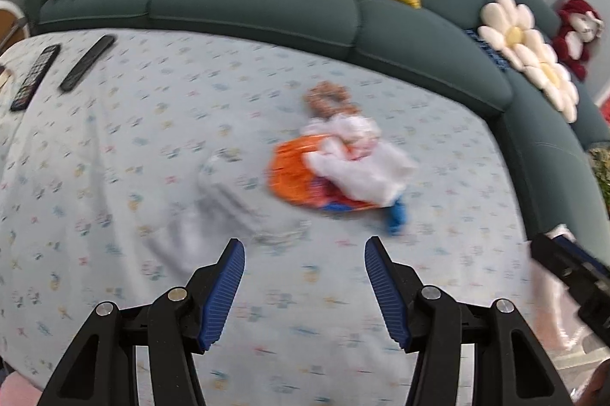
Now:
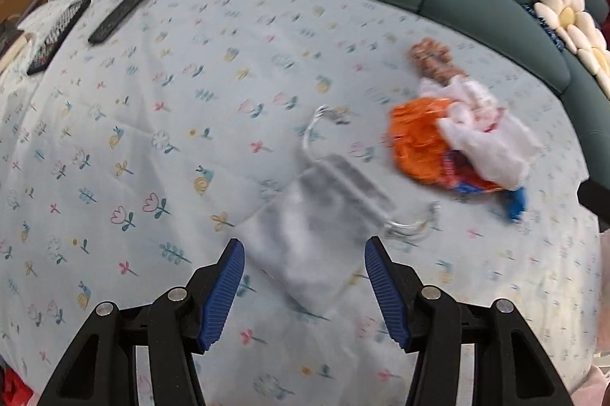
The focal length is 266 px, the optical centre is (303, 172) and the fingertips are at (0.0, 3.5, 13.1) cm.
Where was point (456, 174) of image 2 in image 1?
[325, 196]
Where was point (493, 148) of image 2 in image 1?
[357, 173]
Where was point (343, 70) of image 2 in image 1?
[243, 118]
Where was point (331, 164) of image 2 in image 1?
[217, 191]
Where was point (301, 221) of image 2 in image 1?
[195, 231]
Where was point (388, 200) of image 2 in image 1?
[260, 216]
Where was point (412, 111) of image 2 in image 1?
[293, 147]
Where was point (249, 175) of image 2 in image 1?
[164, 199]
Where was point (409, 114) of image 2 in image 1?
[290, 150]
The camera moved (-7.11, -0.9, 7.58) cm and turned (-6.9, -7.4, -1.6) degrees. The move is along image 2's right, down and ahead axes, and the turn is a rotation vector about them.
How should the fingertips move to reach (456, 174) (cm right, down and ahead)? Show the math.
Same point in image 1: (325, 196)
Lens distortion: too large to triangulate
Estimated depth ≈ 19.8 cm
Right of the camera ≈ 12.9 cm
Down from the camera ≈ 0.1 cm
From the fingertips = (right, down, depth) − fingertips = (12.9, 0.1, 19.8) − (0.0, 3.5, 13.1) = (12.9, -3.4, 6.7) cm
Between the fingers? no
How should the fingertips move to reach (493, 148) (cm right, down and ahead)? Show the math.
Same point in image 1: (357, 173)
Lens distortion: too large to triangulate
Estimated depth ≈ 17.6 cm
Right of the camera ≈ 15.6 cm
Down from the camera ≈ -2.0 cm
From the fingertips = (right, down, depth) − fingertips = (15.6, -2.0, 17.6) − (0.0, 3.5, 13.1) = (15.6, -5.5, 4.5) cm
Between the fingers? no
